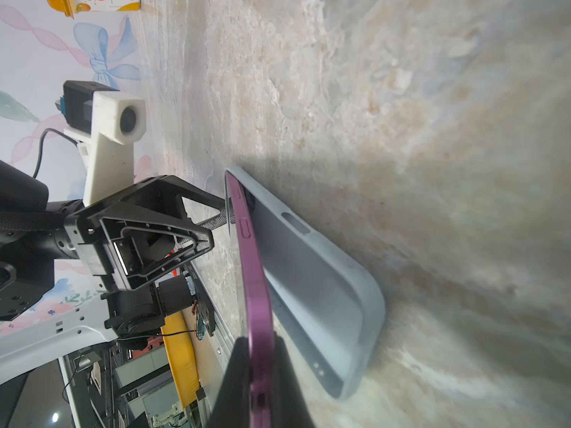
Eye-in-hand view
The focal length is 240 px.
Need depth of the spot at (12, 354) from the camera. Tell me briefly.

Maybe 0.292 m.

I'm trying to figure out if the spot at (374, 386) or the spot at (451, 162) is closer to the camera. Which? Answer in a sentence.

I'd say the spot at (451, 162).

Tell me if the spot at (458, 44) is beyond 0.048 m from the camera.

yep

